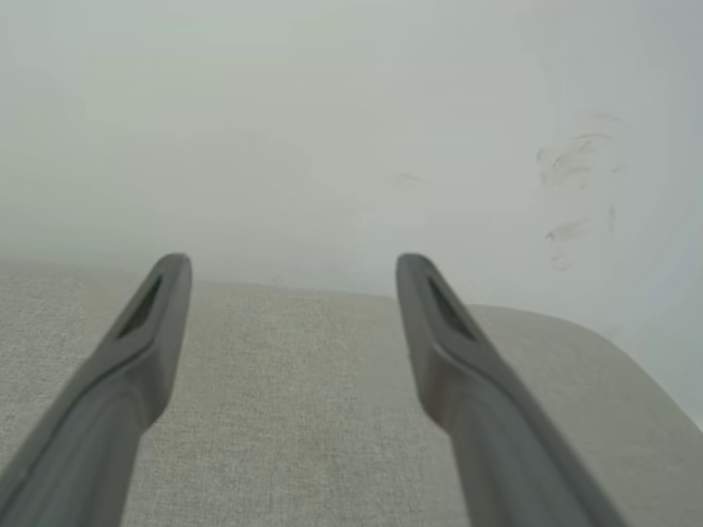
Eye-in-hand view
What distance separates the spot at pixel (6, 242) from the camera?
(A) 60.7 centimetres
(B) 35.0 centimetres
Answer: A
The spot at pixel (286, 433) is how far from the camera?
(A) 7.1 centimetres
(B) 14.9 centimetres
(C) 3.4 centimetres
(D) 31.3 centimetres
Answer: D
For this image, determine the depth of the spot at pixel (498, 41).
(A) 263.7 centimetres
(B) 56.6 centimetres
(C) 122.2 centimetres
(D) 568.9 centimetres
Answer: B
How far back from the lens is the spot at pixel (482, 88)?
(A) 58.6 centimetres
(B) 22.0 centimetres
(C) 35.9 centimetres
Answer: A
The spot at pixel (398, 70) or the spot at pixel (167, 273): which one is farther away from the camera?
(A) the spot at pixel (398, 70)
(B) the spot at pixel (167, 273)
Answer: A
What's the depth to the spot at pixel (47, 243)?
(A) 61.2 centimetres
(B) 131.5 centimetres
(C) 28.5 centimetres
Answer: A
Tell me the distance between the spot at pixel (6, 242) and the spot at pixel (167, 273).
(A) 43.5 centimetres
(B) 29.2 centimetres
(C) 64.9 centimetres
Answer: C
